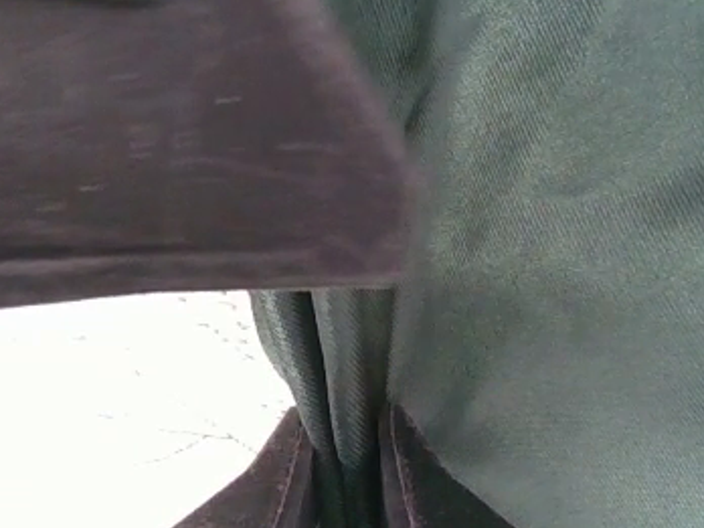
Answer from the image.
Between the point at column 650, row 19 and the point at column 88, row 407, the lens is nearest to the point at column 650, row 19.
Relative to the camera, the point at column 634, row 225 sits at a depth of thirteen centimetres.
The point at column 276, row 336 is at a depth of fourteen centimetres.
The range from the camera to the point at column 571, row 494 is fourteen centimetres.
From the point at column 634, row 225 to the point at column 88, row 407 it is twelve centimetres.
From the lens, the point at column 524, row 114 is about thirteen centimetres away.
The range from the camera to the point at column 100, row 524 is nineteen centimetres.
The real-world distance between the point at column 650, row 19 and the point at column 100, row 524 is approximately sixteen centimetres.
